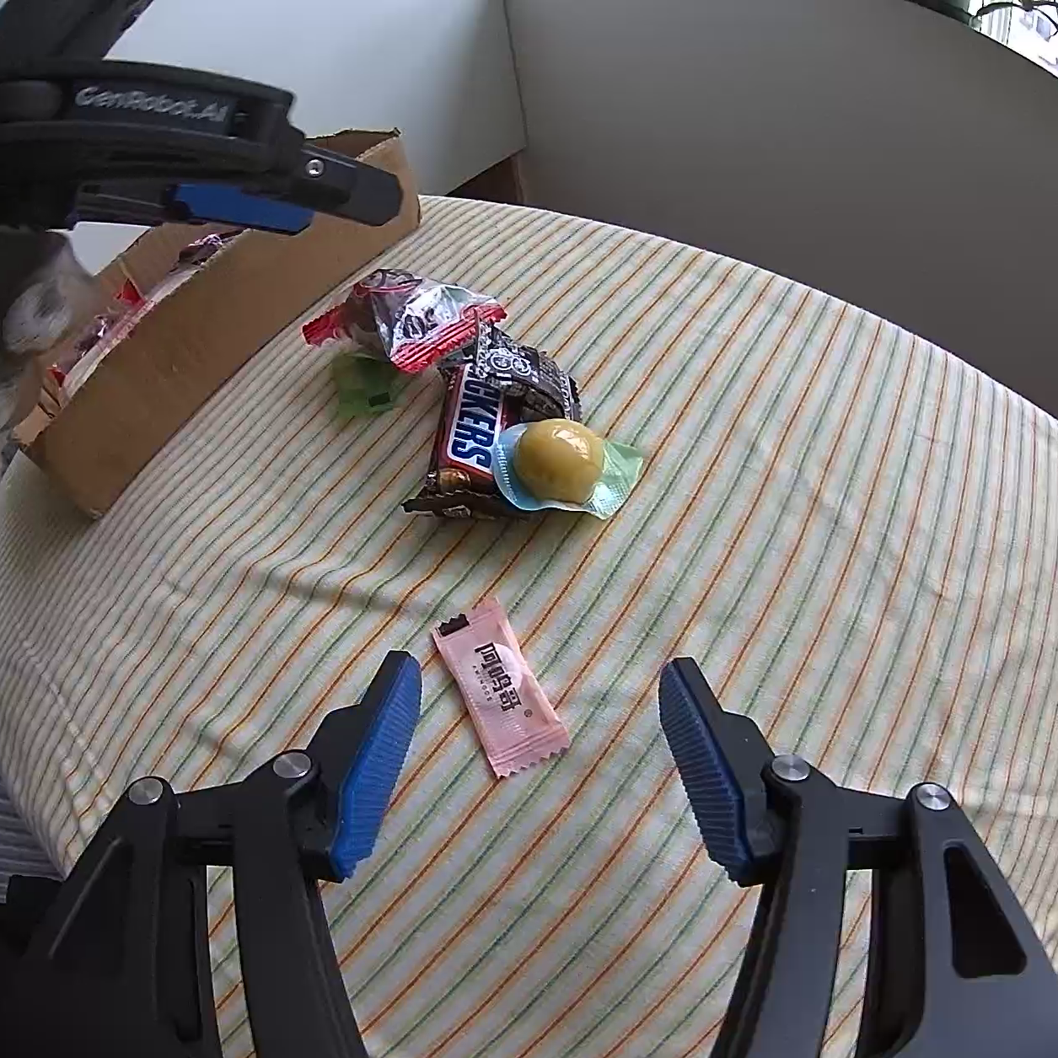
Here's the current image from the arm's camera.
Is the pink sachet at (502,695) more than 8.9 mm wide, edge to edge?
Yes
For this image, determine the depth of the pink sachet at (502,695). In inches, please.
5.2 in or so.
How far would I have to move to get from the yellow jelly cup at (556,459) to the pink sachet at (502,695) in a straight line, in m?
About 0.065 m.
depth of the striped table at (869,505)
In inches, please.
Estimated at 5.8 in.
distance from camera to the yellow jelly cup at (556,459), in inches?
I'd say 5.6 in.
